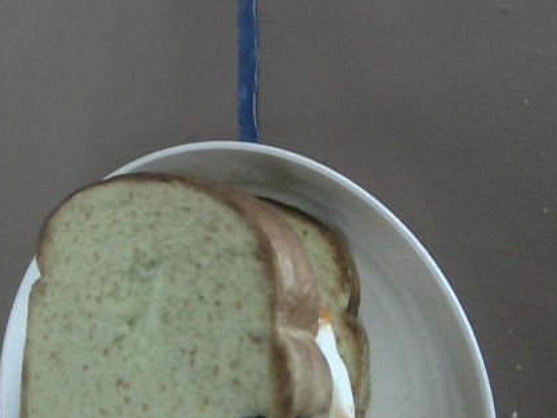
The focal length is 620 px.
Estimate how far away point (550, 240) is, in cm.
22.6
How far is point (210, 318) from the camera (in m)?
0.147
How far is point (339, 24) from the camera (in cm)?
27.1
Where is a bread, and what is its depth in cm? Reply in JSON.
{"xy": [176, 304], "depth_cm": 15.1}
